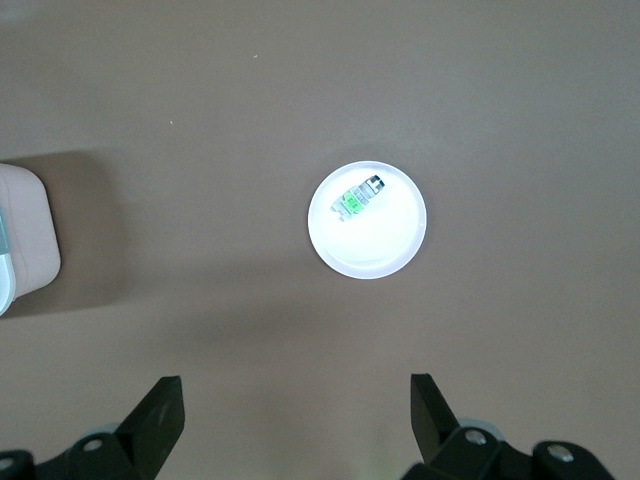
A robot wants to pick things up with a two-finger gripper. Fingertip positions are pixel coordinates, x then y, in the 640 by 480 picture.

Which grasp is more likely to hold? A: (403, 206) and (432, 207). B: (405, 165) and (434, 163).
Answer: A

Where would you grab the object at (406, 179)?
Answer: [[393, 187], [407, 169]]

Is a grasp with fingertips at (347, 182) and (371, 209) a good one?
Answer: Yes

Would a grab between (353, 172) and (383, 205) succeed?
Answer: Yes

